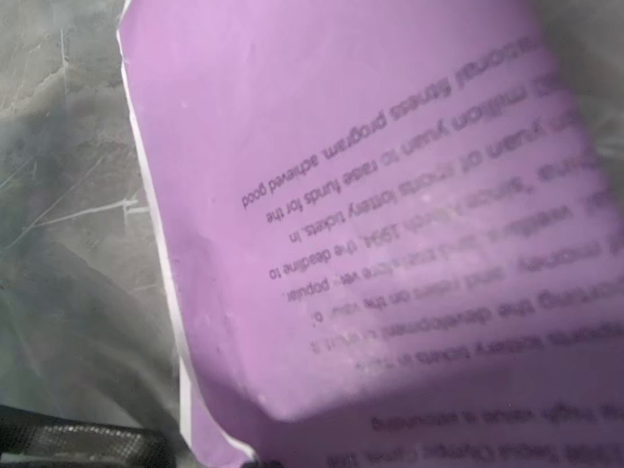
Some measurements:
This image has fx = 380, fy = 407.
Depth reading at point (1, 280) in metres?
0.193 metres or so.
Compute the depth of point (301, 383) in camera coordinates. (Unit: metres)
0.091 metres from the camera.
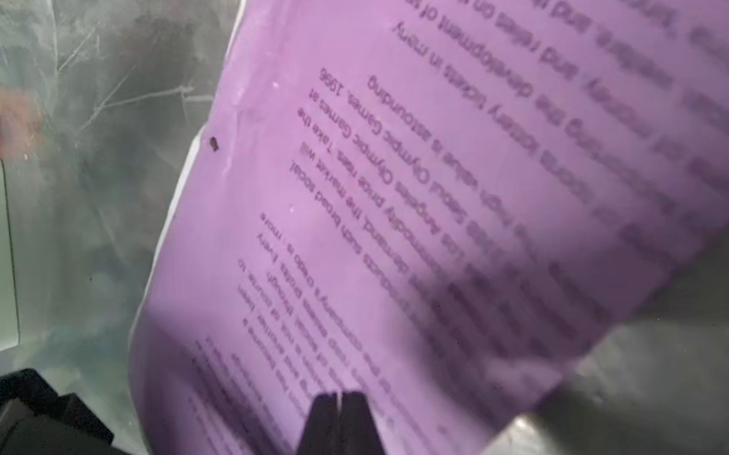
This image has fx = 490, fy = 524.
Depth reading at point (587, 131) in metres?
0.087 metres or so.
Compute the depth of point (302, 52) in camera coordinates. (Unit: metres)
0.127 metres from the camera.
